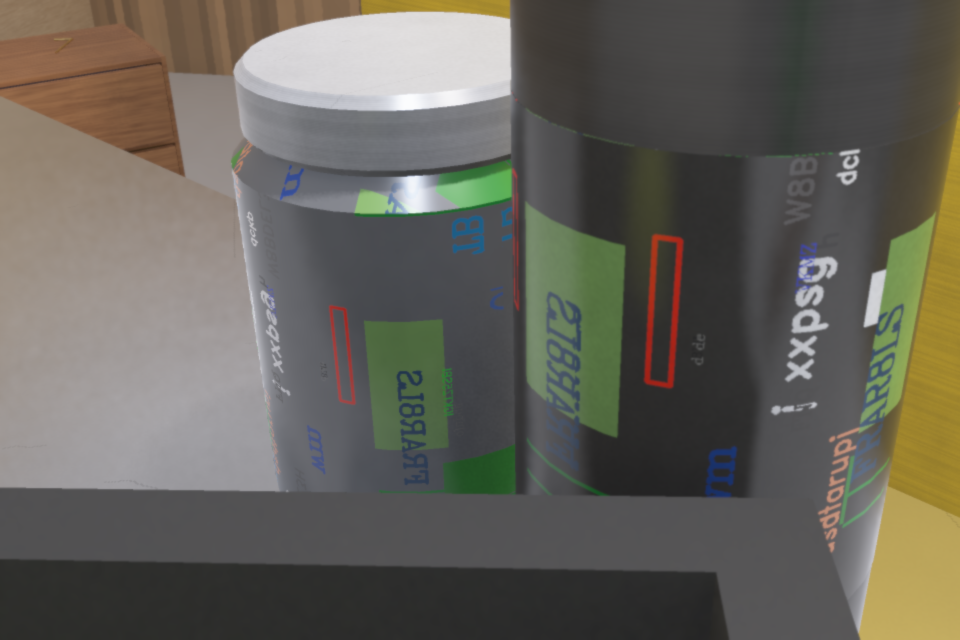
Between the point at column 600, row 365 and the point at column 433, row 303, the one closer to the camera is the point at column 600, row 365.
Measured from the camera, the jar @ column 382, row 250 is eight inches away.
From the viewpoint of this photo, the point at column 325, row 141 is eight inches away.
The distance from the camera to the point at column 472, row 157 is eight inches.
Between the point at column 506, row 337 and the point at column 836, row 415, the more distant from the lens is the point at column 506, row 337.
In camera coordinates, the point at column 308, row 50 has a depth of eight inches.
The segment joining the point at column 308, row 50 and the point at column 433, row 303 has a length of two inches.
